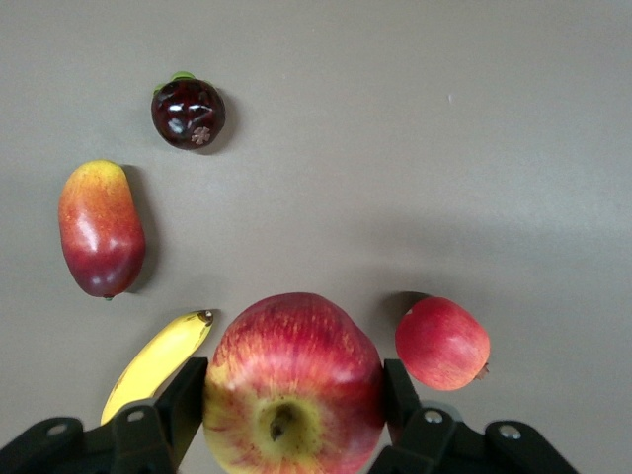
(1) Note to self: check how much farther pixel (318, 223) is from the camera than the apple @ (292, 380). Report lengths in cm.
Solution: 24.2 centimeters
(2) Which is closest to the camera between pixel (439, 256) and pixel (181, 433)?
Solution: pixel (181, 433)
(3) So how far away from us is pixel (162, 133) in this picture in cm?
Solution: 32.2 centimeters
